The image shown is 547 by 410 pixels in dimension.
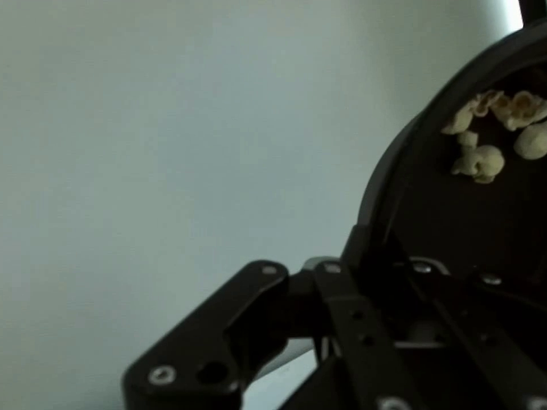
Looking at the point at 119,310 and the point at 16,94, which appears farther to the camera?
the point at 119,310

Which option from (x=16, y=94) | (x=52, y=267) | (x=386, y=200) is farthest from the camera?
(x=52, y=267)

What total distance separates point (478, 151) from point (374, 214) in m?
0.065

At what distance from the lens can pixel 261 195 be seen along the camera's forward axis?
10.62 inches

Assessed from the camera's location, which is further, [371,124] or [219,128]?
[371,124]

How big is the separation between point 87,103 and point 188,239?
94 millimetres

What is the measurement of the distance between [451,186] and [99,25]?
0.173 metres

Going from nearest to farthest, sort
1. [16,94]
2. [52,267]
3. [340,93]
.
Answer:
1. [16,94]
2. [52,267]
3. [340,93]

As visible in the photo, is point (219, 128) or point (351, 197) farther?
point (351, 197)

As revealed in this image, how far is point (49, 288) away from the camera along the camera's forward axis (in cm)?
22.2

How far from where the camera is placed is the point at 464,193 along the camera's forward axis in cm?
18.1

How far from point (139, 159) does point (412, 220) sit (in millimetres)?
142

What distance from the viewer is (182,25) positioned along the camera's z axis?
8.33 inches

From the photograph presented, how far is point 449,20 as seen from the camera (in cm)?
30.0

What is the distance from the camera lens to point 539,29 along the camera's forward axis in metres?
0.131

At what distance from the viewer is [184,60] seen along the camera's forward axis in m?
0.218

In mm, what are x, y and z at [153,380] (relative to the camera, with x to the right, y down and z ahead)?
(-24, 35, 84)

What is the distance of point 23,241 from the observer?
20.8 centimetres

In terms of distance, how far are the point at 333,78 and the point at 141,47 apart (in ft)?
0.393

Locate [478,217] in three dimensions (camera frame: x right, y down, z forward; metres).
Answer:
(0.094, 0.006, 0.188)

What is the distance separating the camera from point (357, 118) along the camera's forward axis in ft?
0.946

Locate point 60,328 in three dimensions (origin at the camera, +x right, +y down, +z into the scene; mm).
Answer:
(-116, 68, 232)

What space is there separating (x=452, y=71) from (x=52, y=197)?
28.7 centimetres
